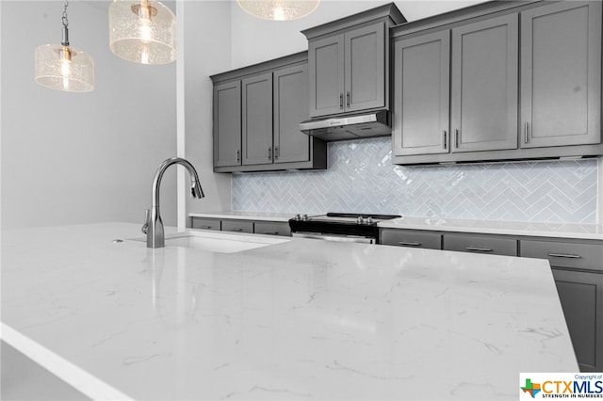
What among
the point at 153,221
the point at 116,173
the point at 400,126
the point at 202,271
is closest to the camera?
the point at 202,271

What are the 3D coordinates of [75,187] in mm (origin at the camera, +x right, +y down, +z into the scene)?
(-2723, -153, 4285)

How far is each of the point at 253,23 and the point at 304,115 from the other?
68.1 inches

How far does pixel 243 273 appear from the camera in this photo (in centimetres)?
100

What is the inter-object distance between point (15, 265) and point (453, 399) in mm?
1312

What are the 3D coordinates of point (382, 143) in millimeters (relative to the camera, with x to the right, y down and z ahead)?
(769, -544, 3391)

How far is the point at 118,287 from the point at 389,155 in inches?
112

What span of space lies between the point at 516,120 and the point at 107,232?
107 inches

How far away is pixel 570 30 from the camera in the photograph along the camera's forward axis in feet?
7.58

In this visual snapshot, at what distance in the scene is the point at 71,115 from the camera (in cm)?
426

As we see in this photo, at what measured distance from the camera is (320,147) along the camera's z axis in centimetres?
361

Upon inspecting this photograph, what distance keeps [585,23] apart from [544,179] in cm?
106

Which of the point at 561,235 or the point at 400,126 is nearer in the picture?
the point at 561,235

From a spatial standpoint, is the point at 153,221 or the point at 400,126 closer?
the point at 153,221

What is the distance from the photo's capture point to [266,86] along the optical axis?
3773 mm

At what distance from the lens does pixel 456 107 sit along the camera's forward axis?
8.86ft

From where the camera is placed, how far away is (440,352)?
0.52 metres

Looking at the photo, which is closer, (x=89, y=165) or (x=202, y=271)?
(x=202, y=271)

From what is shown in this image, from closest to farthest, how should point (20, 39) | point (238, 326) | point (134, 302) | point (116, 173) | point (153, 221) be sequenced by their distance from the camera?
point (238, 326)
point (134, 302)
point (153, 221)
point (20, 39)
point (116, 173)

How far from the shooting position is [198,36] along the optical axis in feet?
13.5

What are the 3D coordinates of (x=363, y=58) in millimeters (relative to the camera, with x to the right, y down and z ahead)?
(524, -1203, 3014)

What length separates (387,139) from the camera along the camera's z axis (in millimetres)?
3352

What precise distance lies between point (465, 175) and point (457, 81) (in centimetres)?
78
